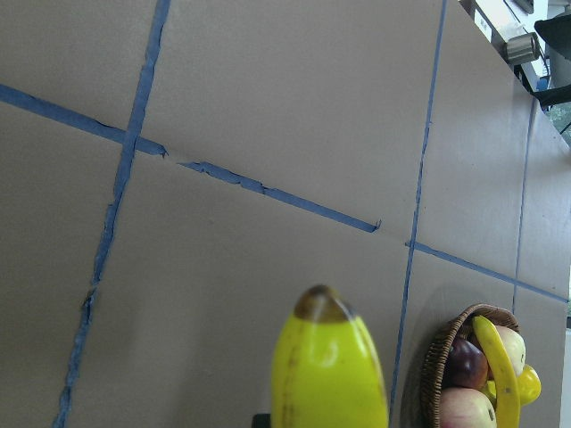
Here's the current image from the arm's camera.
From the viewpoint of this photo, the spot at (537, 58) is 0.878 metres away.
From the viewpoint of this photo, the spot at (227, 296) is 0.357 metres away.
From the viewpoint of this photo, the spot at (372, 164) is 0.498 metres away.
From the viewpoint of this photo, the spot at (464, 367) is 0.544 metres away.
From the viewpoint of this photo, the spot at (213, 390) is 0.347 metres away.
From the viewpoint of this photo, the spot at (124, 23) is 0.296 metres away.
